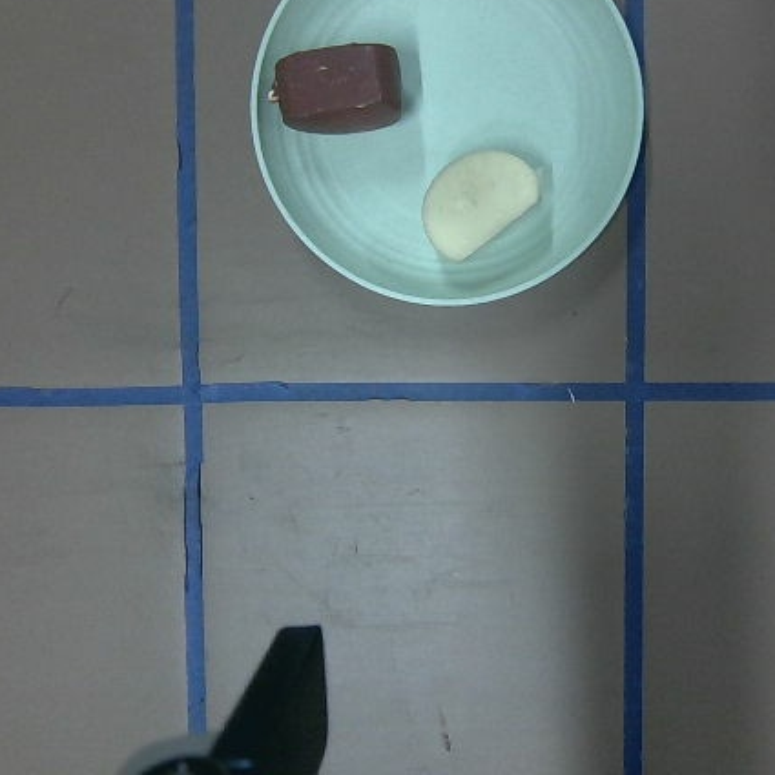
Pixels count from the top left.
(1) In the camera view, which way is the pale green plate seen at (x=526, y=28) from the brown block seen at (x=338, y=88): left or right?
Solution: right
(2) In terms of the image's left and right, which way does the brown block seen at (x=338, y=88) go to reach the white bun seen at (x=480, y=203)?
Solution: right
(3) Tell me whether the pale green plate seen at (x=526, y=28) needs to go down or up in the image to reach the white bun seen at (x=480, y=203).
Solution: down
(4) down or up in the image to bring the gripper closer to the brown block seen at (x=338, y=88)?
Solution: up
